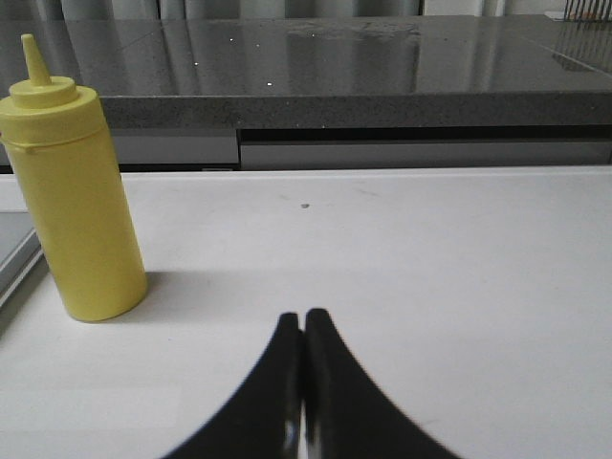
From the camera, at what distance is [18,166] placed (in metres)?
0.29

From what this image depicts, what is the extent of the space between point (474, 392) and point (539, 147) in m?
0.39

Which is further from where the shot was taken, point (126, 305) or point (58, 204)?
point (126, 305)

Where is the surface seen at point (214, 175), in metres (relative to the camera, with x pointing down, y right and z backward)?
(-0.053, -0.108, -0.577)

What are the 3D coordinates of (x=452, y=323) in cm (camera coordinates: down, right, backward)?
(7.7, 11.0, -34.6)

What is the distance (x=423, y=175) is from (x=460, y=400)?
0.32m

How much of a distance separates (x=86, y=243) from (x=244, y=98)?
27.4 cm

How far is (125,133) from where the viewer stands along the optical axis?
568mm

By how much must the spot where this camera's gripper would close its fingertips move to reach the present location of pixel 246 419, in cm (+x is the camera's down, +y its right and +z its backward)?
(-0.2, -1.1, 4.7)

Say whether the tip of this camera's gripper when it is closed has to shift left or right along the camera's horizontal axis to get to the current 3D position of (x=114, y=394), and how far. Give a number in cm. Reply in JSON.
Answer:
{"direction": "left", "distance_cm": 12.1}

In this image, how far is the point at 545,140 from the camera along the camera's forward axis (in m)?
0.57

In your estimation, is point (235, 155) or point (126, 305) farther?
point (235, 155)

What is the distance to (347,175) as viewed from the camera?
1.870 ft

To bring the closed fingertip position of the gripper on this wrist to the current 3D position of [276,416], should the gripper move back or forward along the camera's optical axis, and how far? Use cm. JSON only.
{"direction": "back", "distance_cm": 4.6}

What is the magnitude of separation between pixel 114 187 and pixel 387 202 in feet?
0.95

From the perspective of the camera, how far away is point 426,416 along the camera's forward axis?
0.915 ft

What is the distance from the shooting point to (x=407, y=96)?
0.53 m

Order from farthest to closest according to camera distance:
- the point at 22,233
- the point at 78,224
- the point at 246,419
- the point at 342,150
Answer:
the point at 342,150
the point at 22,233
the point at 78,224
the point at 246,419

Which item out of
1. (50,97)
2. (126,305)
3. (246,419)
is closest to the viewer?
(246,419)

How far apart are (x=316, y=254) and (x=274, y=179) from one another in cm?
16.6

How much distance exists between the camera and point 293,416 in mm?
72

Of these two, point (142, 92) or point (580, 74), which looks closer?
point (142, 92)

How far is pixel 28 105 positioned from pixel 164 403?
195 mm

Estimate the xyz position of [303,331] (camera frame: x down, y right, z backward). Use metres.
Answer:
(0.024, 0.000, -0.102)

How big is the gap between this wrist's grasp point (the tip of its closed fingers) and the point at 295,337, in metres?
0.02

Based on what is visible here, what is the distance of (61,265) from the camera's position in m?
0.33

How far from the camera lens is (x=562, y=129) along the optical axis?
567mm
